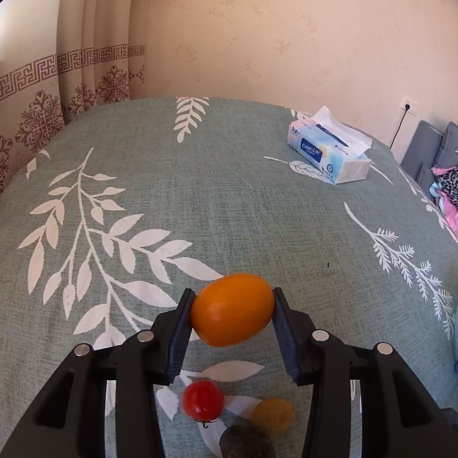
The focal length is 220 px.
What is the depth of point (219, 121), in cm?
35.2
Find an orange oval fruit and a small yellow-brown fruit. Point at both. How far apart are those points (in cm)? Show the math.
Orange oval fruit: at (231, 308), depth: about 9.7 cm
Small yellow-brown fruit: at (273, 416), depth: about 9.7 cm
Difference in the image plane: about 7.6 cm
Depth difference = 9.7 - 9.7 = 0.0 cm
Total distance = sqrt(difference in the image plane^2 + depth difference^2) = sqrt(7.6^2 + 0.0^2) = 7.6 cm
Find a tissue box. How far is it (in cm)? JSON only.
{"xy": [328, 154], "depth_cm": 28.2}
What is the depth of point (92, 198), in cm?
20.6
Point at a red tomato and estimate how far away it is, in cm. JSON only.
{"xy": [204, 399], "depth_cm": 9.9}
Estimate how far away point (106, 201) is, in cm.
20.8
